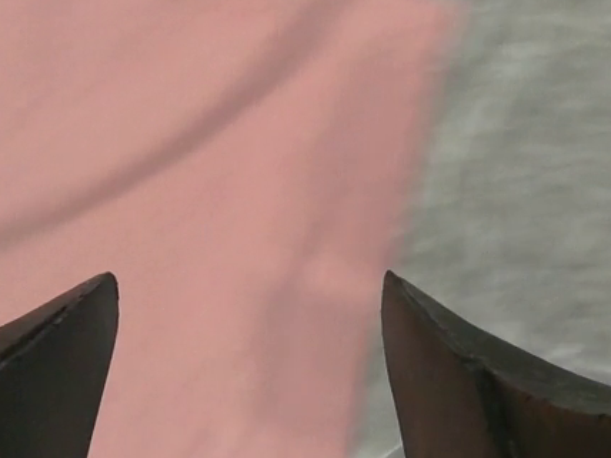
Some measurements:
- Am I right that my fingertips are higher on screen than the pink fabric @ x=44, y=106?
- no
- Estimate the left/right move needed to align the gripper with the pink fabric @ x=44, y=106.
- left by 10.8 centimeters
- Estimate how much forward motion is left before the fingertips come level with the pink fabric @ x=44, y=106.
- around 14.2 centimeters
